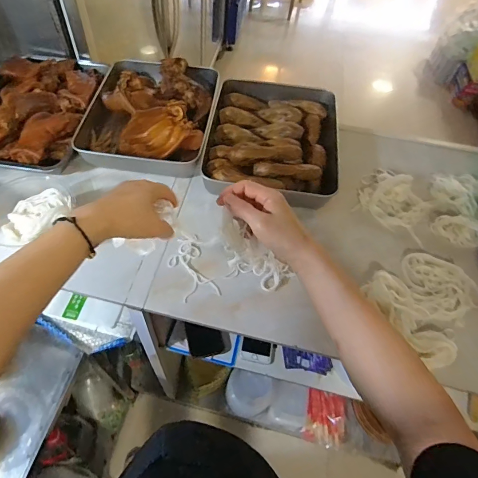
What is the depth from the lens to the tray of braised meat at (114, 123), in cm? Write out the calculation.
Edge pixels: (87, 110), (208, 124)
Actual size across the view ≈ 25.4 cm
Size in the image = √((208 - 87)² + (124 - 110)²) = 122 px
Focal length ≈ 360 px
Distance from the camera = focal length × actual size / size in the image = 360 × 25.4 / 122 = 75.0 cm
